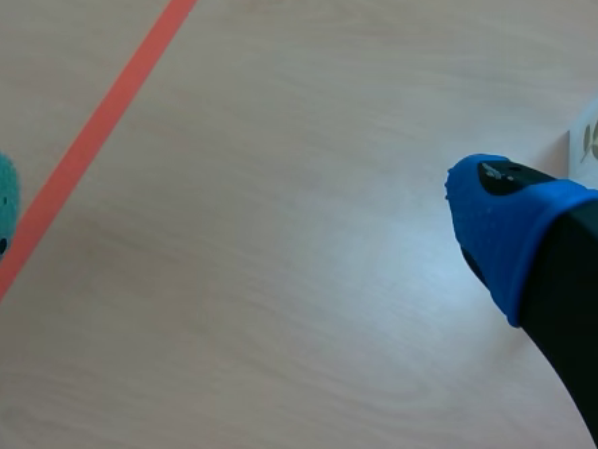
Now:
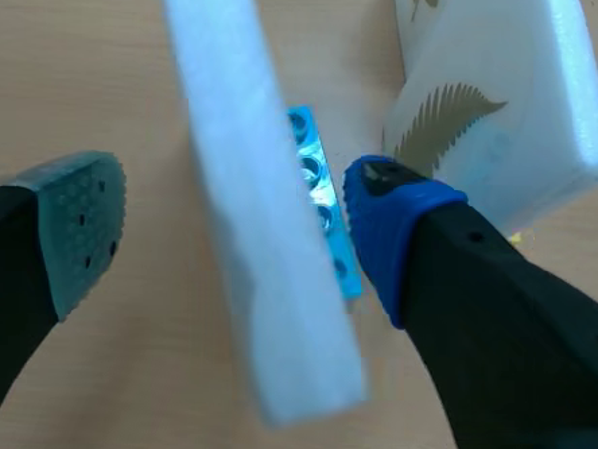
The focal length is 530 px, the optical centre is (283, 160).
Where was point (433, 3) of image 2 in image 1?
[597, 157]
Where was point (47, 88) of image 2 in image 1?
[348, 148]
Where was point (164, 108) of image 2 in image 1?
[414, 176]
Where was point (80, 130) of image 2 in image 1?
[364, 177]
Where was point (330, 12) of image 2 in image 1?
[525, 142]
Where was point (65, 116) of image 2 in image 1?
[357, 167]
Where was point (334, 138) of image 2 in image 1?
hidden
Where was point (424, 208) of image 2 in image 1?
on the gripper
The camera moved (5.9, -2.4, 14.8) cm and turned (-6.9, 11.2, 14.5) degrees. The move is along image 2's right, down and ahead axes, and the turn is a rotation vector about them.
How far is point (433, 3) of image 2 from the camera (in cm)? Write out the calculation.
Same point in image 1: (597, 157)
Lens distortion: small
With the camera's turn undone = (597, 157) rotated by (6.9, -11.2, -14.5) degrees = (457, 36)
Shift in y = 36 - 3 = 33 px
Pixels from centre = 36 - 160 = -124 px
Depth = (focal length * move down - pixels from centre * move ahead) / shift = (530 * (-2.4) - (-124) * 14.8) / 33 = (-1272 - (-1835.2)) / 33 = 563.2 / 33 = 17.1 cm
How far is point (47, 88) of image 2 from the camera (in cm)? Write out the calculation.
Same point in image 1: (348, 148)
Lens distortion: small
With the camera's turn undone = (348, 148) rotated by (6.9, -11.2, -14.5) degrees = (232, 81)
Shift in x = 232 - 47 = 185 px
Pixels from centre = 232 - 283 = -51 px
Depth = (focal length * move right - pixels from centre * move ahead) / shift = (530 * 5.9 - (-51) * 14.8) / 185 = (3127 - (-754.8)) / 185 = 3881.8 / 185 = 21.0 cm
